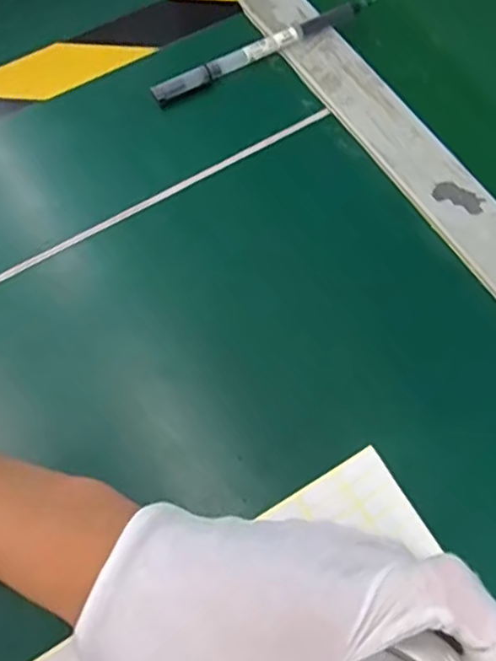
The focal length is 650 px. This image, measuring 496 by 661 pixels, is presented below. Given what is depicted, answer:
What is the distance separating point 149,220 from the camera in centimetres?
36.6

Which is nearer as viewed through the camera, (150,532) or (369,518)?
(150,532)

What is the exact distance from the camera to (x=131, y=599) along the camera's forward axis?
229 mm

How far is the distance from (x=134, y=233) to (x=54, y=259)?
4.5cm

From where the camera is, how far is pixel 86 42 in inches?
16.66

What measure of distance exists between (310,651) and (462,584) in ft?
0.172

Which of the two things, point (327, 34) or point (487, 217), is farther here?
point (327, 34)

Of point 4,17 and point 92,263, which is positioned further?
point 4,17

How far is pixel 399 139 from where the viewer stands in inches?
15.02

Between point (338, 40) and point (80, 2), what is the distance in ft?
0.614

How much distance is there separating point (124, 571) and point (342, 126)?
278mm

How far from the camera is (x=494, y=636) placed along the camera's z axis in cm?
20.5

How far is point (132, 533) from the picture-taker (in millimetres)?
245

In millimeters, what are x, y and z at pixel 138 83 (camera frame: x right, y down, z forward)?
(-68, -154, 406)

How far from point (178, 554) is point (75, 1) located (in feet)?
1.290

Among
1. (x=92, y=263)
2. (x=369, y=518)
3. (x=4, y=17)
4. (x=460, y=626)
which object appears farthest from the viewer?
(x=4, y=17)

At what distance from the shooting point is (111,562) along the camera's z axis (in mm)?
236

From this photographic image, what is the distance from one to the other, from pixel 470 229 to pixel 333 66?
0.142 metres

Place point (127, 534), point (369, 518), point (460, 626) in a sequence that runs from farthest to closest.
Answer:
point (369, 518), point (127, 534), point (460, 626)

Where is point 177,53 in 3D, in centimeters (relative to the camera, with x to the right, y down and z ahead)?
(-4.5, -17.9, 41.7)

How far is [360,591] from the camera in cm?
21.2

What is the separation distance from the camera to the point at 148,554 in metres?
0.238

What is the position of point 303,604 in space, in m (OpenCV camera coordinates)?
(0.018, 0.088, 0.212)
